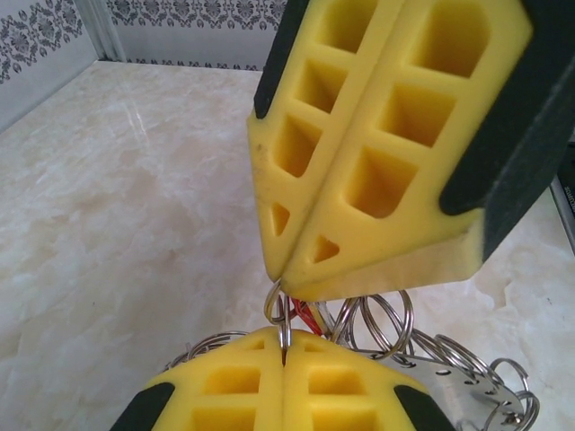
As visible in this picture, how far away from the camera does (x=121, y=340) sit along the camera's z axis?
0.921ft

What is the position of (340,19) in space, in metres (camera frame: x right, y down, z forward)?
(0.011, -0.038, 0.067)

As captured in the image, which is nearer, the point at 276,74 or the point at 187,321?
the point at 276,74

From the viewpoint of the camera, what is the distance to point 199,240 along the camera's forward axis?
0.35m

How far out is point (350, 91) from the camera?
0.203ft

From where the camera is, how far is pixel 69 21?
2.058 feet

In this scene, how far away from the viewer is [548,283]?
0.29m

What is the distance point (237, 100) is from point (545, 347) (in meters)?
0.46

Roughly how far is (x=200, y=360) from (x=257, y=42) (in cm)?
65.5

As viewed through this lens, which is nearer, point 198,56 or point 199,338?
point 199,338

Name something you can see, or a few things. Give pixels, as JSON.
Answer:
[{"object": "keyring", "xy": [441, 349]}, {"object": "small split ring", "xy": [285, 328]}]

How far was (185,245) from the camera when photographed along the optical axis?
343 millimetres

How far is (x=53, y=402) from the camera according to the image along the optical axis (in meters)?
0.25

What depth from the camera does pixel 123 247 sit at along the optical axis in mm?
346

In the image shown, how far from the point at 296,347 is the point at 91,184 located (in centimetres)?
40.9

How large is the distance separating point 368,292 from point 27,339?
32.2cm

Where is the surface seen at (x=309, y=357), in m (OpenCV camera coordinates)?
(0.006, 0.030, 0.075)

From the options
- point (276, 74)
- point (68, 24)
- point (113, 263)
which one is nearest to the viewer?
point (276, 74)
